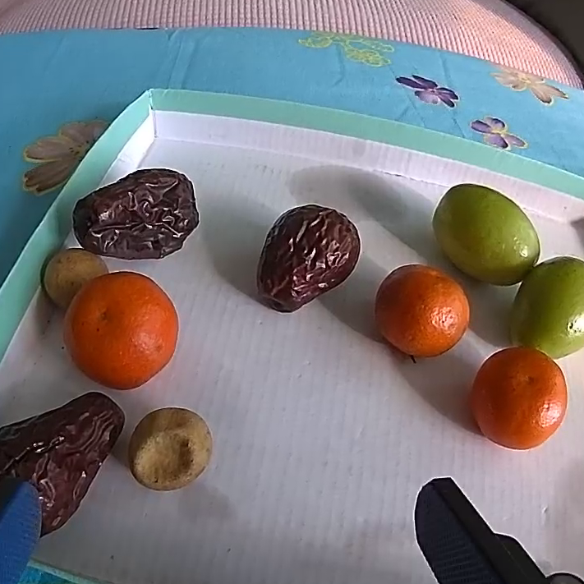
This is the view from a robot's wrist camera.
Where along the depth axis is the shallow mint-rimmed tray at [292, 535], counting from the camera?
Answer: 14.9 centimetres
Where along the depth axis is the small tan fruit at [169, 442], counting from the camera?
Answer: 14.5 centimetres
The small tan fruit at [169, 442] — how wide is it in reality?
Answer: 2.4 centimetres
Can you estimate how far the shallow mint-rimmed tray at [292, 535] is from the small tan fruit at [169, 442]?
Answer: 4.9 centimetres
